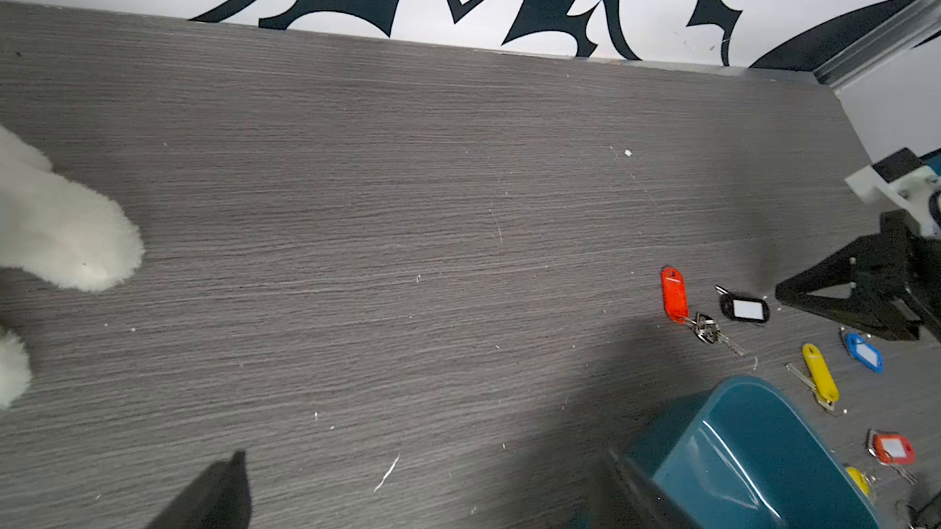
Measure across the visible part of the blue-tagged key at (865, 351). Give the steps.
True size ≈ 5.3 cm
Opposite edges: (839, 332), (882, 364)
Apparent size = √((882 - 839)² + (364 - 332)²) = 54 px
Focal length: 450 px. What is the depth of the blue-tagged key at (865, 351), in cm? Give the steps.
Depth = focal length · true size / apparent size = 450 · 5.3 / 54 = 44.2 cm
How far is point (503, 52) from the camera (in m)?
0.478
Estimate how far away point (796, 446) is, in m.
0.321
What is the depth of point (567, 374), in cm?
34.8
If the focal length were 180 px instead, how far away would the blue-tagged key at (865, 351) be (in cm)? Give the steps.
Depth = focal length · true size / apparent size = 180 · 5.3 / 54 = 17.7 cm
